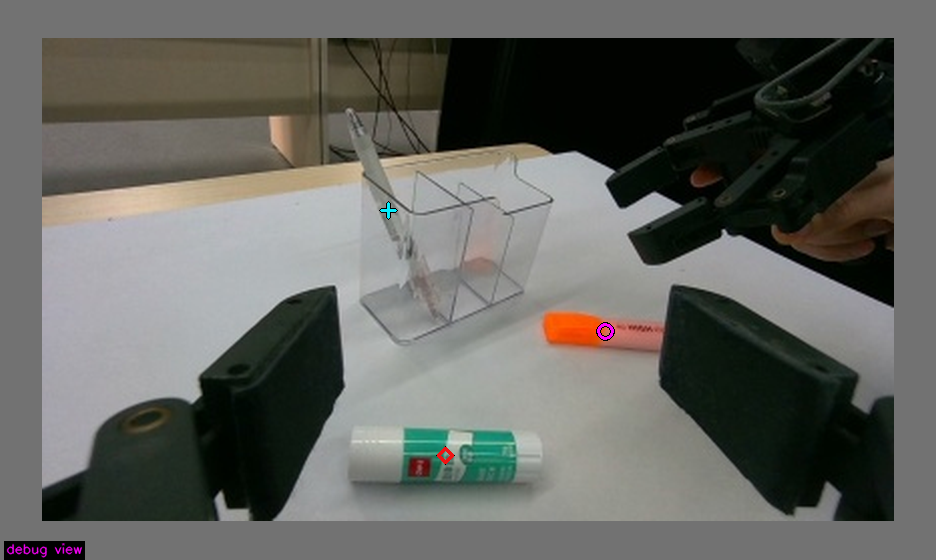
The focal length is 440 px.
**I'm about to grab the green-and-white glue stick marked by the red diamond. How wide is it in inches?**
1.0 in

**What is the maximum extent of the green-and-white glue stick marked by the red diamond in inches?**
3.7 in

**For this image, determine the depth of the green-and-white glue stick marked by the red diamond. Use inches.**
8.3 in

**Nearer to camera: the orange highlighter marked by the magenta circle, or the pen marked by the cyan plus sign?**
the pen

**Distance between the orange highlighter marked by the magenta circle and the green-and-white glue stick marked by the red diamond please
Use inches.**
6.6 in

